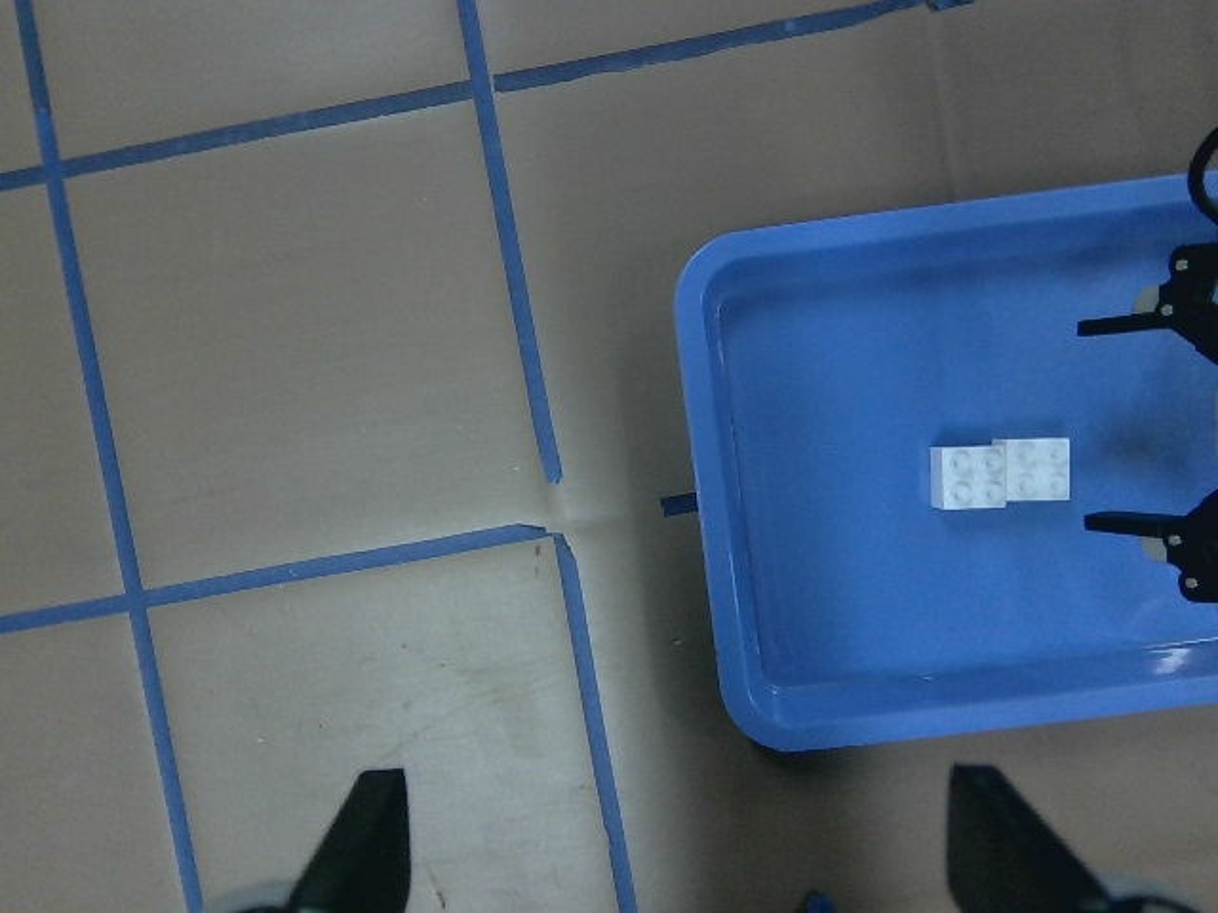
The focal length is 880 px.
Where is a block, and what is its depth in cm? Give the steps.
Pixel: (965, 474)
Edges: (931, 477), (1005, 477)
Apparent size = 1005 - 931 = 74 px
Physical size ≈ 3.6 cm
Distance = focal length * physical size / apparent size = 880 * 3.6 / 74 = 42.8 cm
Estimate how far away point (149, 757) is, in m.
0.49
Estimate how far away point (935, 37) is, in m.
0.47
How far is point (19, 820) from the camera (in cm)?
49.5
